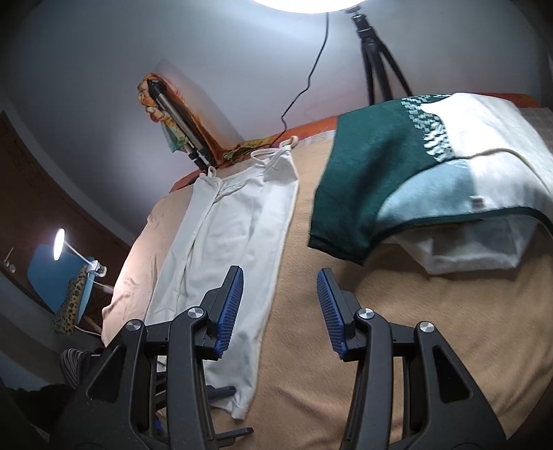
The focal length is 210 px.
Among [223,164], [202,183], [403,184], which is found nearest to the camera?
[403,184]

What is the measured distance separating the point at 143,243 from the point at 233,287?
2.000ft

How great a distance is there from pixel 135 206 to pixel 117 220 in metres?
0.610

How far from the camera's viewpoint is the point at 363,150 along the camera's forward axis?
0.665ft

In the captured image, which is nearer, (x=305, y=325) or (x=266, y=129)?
(x=305, y=325)

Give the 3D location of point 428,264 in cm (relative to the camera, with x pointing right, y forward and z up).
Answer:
(13.6, 15.4, -4.2)

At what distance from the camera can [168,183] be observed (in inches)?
31.54

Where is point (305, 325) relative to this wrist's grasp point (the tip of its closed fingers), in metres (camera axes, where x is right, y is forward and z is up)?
(0.027, 0.066, -0.072)

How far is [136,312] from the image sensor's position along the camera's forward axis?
0.370 meters

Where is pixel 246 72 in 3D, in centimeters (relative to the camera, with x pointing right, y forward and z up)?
(-6.7, 37.7, 31.2)

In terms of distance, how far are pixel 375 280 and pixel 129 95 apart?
2.471 ft

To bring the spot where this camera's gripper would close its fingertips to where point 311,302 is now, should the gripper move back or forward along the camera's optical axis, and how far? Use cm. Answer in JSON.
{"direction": "forward", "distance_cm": 7.9}

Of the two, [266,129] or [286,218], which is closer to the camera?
[286,218]

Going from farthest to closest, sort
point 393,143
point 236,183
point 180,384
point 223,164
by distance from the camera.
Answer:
point 223,164 → point 236,183 → point 393,143 → point 180,384

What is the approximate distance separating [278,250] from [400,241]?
0.146 meters

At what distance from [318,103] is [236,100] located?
191 millimetres

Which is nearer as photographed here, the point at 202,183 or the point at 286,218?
the point at 286,218

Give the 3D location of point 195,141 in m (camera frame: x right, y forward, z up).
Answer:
(-0.217, 0.503, 0.201)

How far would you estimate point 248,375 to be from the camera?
0.581ft

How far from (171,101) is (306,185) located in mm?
405

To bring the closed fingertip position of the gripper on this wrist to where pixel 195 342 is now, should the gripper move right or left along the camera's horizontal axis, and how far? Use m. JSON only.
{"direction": "left", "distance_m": 0.030}

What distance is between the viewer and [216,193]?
440 millimetres

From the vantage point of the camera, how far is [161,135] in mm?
579

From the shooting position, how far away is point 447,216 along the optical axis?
0.457 ft

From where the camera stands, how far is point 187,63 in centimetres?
36.7

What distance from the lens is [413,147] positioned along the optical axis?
19.1cm

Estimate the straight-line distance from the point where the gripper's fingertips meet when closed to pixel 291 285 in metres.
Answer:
0.112
